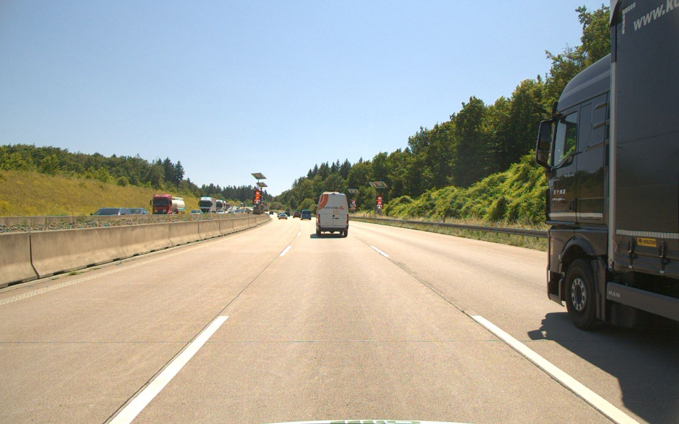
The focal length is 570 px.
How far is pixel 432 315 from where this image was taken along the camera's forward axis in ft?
27.7

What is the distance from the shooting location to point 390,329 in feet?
24.5

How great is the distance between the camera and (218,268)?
15.9 metres

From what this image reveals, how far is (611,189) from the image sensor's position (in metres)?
6.90

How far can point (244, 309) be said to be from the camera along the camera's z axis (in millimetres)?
9101

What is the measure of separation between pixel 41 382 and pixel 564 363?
16.6 feet

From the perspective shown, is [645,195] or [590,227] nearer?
[645,195]

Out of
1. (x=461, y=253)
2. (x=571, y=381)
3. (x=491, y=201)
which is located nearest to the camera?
(x=571, y=381)

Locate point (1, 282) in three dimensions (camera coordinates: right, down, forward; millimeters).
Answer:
(-6769, 1385, 11270)

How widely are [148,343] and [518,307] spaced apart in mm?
5734

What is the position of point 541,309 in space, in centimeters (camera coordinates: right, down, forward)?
(312, 153, 905)

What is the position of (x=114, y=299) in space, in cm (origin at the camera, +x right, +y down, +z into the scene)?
(-409, 153, 1010)

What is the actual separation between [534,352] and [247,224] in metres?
47.7

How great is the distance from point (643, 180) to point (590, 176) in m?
1.37

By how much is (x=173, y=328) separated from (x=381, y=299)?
12.7ft

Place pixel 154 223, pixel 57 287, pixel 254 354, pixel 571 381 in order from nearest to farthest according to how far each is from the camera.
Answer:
pixel 571 381
pixel 254 354
pixel 57 287
pixel 154 223

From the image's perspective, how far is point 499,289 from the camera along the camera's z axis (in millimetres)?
11494

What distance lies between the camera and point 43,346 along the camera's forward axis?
21.6 ft

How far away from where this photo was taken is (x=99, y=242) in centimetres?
1674

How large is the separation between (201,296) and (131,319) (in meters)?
2.19

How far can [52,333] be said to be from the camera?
23.7ft

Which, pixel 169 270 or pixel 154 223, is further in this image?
pixel 154 223

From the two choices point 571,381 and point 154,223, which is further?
point 154,223
